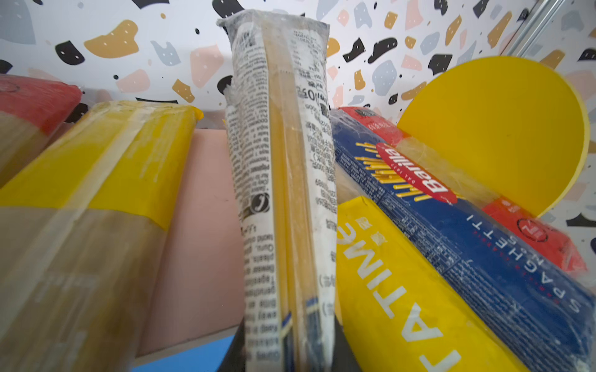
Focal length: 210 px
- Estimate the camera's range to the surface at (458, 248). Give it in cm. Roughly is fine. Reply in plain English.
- Estimated at 14 centimetres.
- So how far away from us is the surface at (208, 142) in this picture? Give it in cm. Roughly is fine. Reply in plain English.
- Roughly 22 centimetres from the viewpoint.
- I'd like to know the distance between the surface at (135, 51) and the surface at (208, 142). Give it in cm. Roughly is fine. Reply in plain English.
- Straight line: 15 centimetres.
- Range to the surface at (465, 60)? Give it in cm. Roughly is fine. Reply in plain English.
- The surface at (465, 60) sits about 43 centimetres away.
